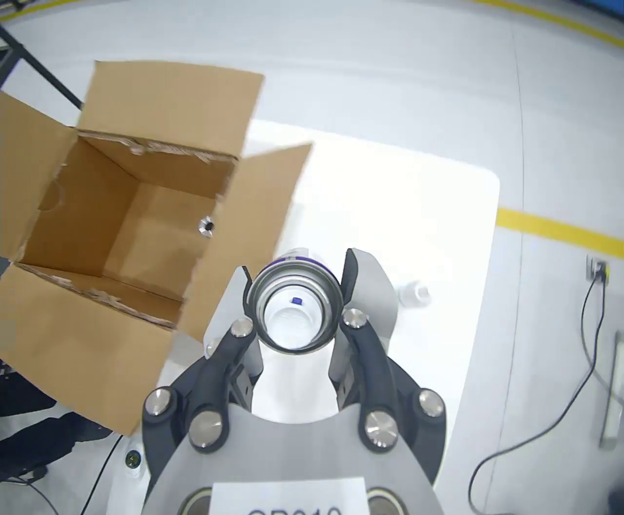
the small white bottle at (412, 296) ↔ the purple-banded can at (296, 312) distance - 269 millimetres
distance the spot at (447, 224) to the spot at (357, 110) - 1095 millimetres
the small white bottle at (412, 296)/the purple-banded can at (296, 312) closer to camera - The purple-banded can
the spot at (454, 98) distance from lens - 1232 millimetres
